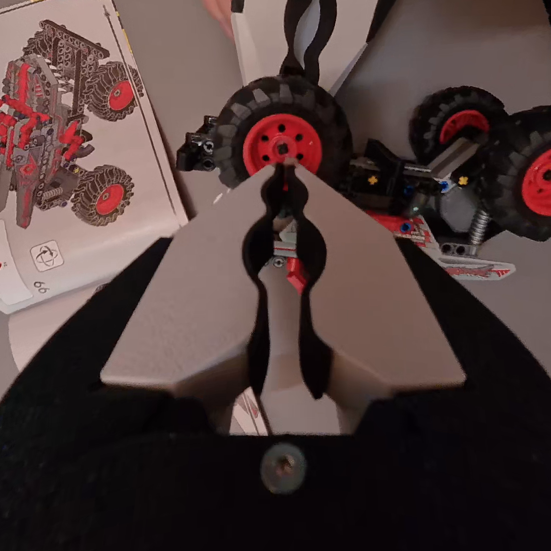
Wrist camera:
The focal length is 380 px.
camera depth of the spot at pixel column 357, row 233 (cm): 9.8
line length the spot at pixel column 127, row 300 to the spot at pixel column 299, row 387 (cm): 20.5
depth to the spot at pixel column 444, row 483 (cm): 5.4
dist the spot at pixel column 357, row 233 to the spot at pixel column 22, row 71 (cm): 26.2
